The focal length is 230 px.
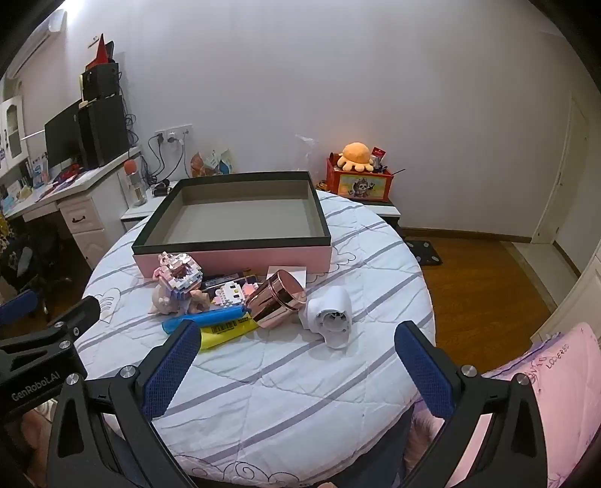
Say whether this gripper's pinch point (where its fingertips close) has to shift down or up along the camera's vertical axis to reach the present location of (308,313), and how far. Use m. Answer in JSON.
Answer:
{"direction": "down", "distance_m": 0.022}

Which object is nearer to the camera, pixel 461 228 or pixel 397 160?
pixel 397 160

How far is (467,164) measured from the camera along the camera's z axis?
48.11 inches

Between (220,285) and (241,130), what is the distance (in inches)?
44.20

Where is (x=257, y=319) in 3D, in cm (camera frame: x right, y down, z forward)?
(-4.1, 6.5, 23.6)

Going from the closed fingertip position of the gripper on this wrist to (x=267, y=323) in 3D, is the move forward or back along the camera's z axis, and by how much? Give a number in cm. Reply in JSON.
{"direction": "forward", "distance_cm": 10.8}

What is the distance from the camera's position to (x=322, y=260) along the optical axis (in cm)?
30.8

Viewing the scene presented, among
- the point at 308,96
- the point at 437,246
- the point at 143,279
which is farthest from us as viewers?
the point at 437,246

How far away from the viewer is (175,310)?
0.832 ft

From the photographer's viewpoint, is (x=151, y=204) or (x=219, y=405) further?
(x=151, y=204)

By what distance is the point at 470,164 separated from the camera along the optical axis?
4.004 feet

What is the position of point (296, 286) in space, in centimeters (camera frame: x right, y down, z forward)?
(0.1, 3.1, 24.9)

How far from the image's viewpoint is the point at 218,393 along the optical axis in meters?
0.189

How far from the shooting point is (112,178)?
2.840 feet

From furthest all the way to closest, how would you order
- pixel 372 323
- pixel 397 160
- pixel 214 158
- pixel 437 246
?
1. pixel 437 246
2. pixel 397 160
3. pixel 214 158
4. pixel 372 323

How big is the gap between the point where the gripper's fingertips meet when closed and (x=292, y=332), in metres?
0.130

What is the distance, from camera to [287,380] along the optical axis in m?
0.206

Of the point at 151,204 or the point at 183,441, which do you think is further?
the point at 151,204

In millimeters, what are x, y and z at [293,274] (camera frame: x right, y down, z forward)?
(-3, 21, 293)

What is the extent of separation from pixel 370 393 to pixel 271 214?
345 mm

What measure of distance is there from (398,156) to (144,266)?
1.408 meters

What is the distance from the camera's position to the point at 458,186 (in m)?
1.340

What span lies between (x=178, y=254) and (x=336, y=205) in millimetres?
318

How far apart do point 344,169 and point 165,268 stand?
3.370ft

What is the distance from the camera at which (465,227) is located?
1588 mm

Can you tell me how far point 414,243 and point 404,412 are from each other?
5.189 feet

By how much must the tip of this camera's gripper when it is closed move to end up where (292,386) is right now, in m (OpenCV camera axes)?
(-0.005, 0.088, 0.071)
